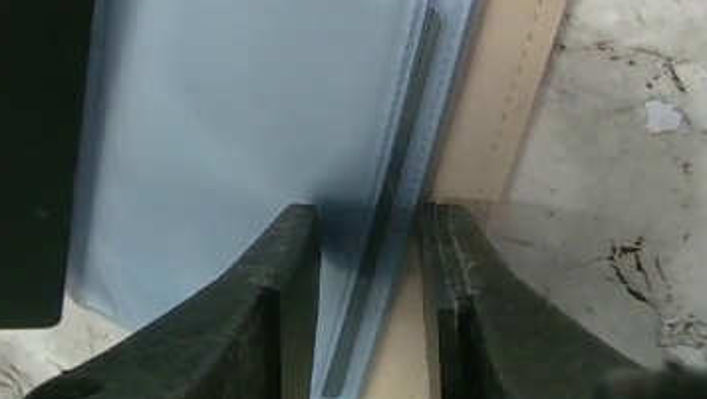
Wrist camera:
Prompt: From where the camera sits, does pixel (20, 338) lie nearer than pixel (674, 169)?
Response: Nope

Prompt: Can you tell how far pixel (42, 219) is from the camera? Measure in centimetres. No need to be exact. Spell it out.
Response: Seventeen centimetres

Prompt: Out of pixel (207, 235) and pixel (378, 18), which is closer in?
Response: Pixel (378, 18)

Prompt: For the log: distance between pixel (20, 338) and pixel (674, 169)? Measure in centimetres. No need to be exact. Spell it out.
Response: Sixteen centimetres

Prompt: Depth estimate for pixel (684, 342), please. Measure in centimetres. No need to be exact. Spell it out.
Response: Fifteen centimetres

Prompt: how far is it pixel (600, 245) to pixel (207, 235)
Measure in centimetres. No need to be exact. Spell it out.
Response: Seven centimetres

